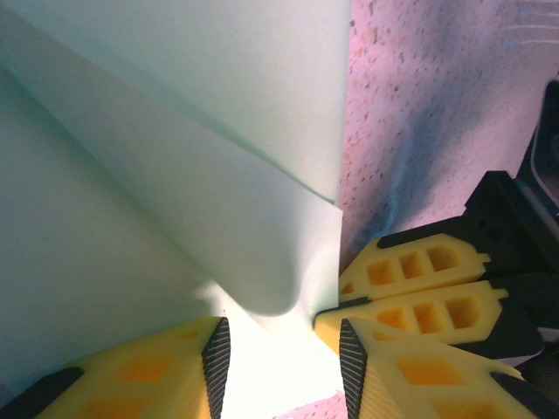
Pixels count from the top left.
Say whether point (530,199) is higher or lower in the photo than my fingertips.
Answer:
higher
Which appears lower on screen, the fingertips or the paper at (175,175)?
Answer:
the fingertips
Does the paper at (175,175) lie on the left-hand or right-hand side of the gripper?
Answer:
left
